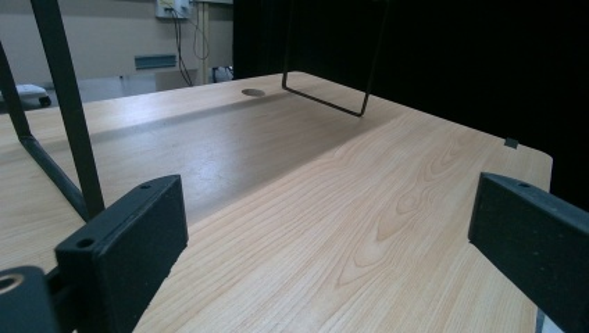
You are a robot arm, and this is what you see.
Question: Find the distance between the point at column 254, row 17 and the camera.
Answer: About 157.2 centimeters from the camera.

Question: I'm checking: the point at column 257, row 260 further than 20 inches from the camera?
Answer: No.

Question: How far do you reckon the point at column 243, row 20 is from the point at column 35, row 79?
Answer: Around 101.4 centimeters, point to point.

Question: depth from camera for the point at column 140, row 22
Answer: Maybe 152.8 centimeters.

